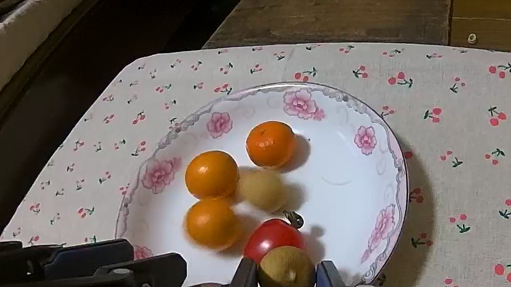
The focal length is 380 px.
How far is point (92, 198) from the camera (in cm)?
31.1
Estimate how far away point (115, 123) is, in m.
0.372
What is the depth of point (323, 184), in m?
0.243
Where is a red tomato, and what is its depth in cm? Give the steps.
Location: (276, 232)
Opposite edges: (246, 245), (298, 229)
Size in the image = √((298 - 246)² + (245 - 229)²) = 54 px
Real size ≈ 3.0 cm
Depth = focal length · real size / size in the image = 380 · 3.0 / 54 = 21.1 cm
